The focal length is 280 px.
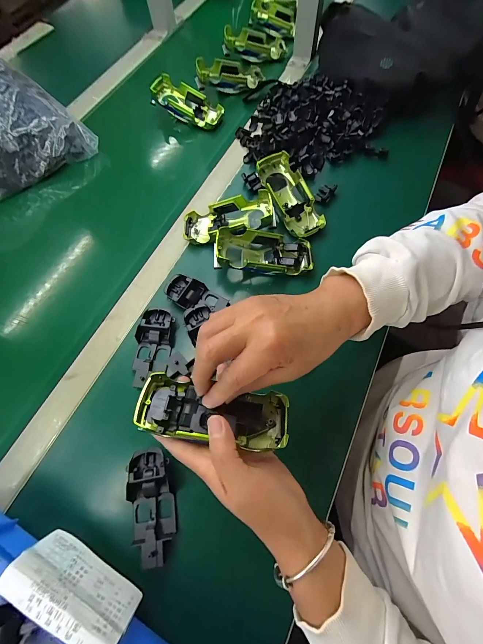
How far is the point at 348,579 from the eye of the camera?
0.782 feet

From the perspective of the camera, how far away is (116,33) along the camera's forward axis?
1.14 metres

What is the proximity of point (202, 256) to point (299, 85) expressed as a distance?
38.4cm

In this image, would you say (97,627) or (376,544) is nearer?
(97,627)

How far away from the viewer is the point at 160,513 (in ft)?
0.95

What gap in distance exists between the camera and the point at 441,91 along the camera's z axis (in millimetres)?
484

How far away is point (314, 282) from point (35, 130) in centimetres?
51.9

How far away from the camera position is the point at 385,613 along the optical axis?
8.98 inches

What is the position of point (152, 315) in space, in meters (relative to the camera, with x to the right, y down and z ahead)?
(-0.117, -0.009, 0.372)

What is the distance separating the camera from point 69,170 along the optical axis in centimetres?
52.1

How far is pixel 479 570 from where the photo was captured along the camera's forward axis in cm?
16.6

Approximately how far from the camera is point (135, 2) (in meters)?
0.85

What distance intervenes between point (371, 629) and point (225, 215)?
0.46 m

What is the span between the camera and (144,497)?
0.30 m

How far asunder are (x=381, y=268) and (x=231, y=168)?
1.121 feet

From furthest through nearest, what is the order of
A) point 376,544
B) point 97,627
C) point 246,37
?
1. point 246,37
2. point 376,544
3. point 97,627

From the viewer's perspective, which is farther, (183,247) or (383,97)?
(383,97)

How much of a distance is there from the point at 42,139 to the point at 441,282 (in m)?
0.62

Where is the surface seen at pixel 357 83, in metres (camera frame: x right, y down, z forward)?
(0.197, -0.406, 0.483)

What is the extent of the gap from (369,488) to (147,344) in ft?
1.02

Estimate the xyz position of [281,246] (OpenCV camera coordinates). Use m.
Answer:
(0.056, -0.106, 0.400)

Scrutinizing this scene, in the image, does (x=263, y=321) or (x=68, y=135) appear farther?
(x=68, y=135)

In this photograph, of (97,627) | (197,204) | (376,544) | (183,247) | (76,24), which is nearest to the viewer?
(97,627)
